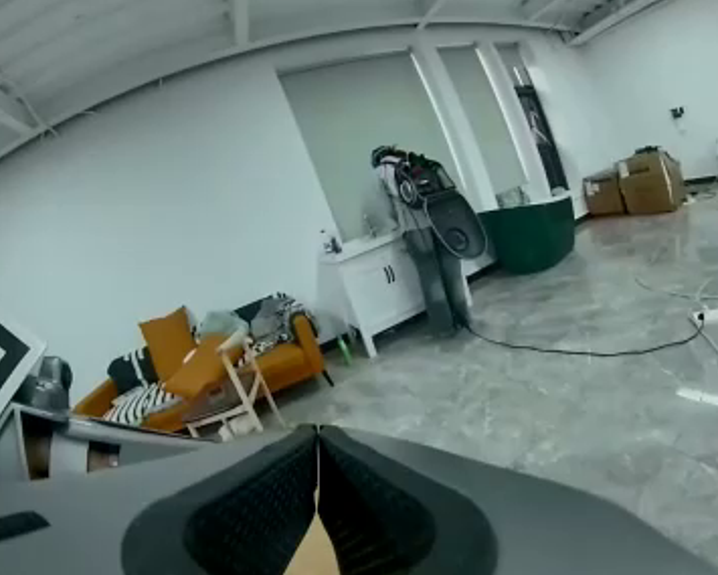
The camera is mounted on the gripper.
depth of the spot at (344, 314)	2.45 m.
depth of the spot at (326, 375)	1.99 m.
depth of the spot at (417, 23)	2.64 m.
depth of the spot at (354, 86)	2.64 m.
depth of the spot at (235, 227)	2.28 m.
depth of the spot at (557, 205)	2.53 m.
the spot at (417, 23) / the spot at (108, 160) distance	3.33 m.
